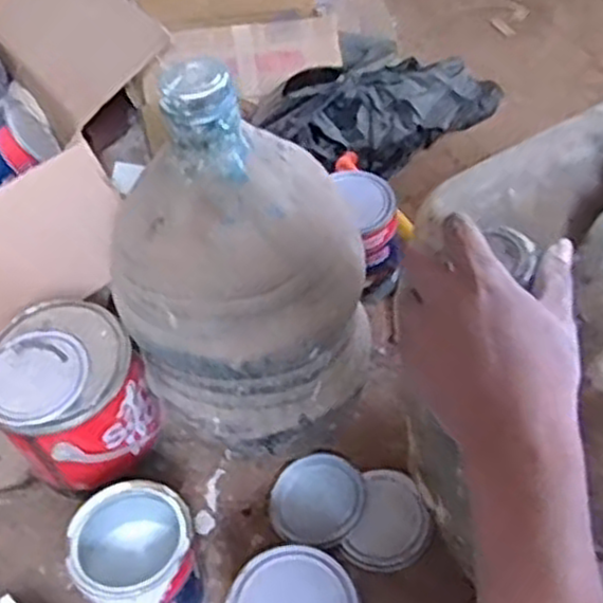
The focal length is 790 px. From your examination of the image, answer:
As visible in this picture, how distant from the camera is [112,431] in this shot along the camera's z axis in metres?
0.80

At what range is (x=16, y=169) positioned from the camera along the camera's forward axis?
1039 millimetres

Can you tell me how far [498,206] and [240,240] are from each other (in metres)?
0.22

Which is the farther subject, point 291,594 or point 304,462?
point 304,462

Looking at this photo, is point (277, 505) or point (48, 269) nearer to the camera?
point (277, 505)

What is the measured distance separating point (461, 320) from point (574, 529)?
0.11m

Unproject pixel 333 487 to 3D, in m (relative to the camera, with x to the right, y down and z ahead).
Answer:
(0.034, 0.193, 0.836)

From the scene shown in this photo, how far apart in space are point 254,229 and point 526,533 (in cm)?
35.6

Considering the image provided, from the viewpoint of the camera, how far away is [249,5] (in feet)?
3.78

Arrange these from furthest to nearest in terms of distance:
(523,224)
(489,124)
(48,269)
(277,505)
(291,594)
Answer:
(489,124), (48,269), (277,505), (291,594), (523,224)

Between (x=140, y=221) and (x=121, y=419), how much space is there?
9.48 inches

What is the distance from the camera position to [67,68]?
1.02 m

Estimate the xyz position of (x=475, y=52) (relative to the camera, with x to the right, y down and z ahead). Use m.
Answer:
(0.295, -0.424, 1.315)

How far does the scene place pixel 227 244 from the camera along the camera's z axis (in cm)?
63.8

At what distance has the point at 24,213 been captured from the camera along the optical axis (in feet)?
3.08

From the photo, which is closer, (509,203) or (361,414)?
(509,203)

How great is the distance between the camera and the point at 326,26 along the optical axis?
106.2 cm

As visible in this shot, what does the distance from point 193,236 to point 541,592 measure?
1.299ft

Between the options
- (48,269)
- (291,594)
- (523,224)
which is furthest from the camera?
(48,269)

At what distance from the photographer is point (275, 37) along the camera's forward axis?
1052 mm

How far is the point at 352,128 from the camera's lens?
1064mm

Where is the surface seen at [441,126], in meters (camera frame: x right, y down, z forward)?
(0.189, -0.237, 1.052)

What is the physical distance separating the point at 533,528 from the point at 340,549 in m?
0.49
